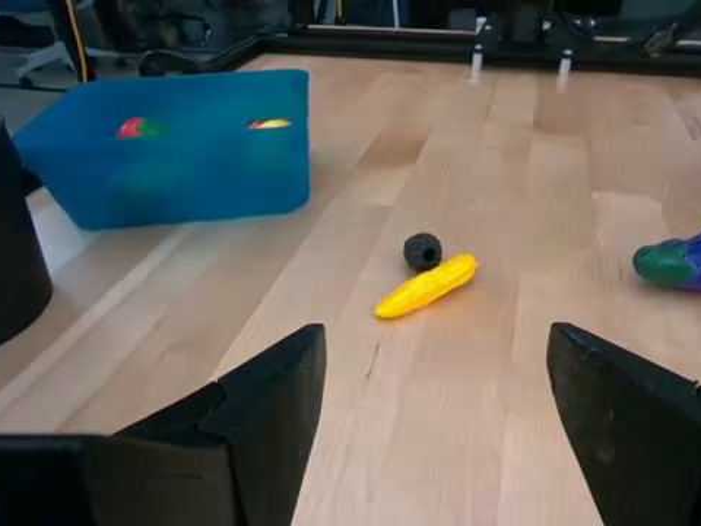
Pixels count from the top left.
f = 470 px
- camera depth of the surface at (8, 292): 25.7 cm
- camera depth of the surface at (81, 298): 28.5 cm
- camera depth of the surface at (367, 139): 43.6 cm
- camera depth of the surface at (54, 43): 357.4 cm
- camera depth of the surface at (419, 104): 49.9 cm
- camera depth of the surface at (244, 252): 31.1 cm
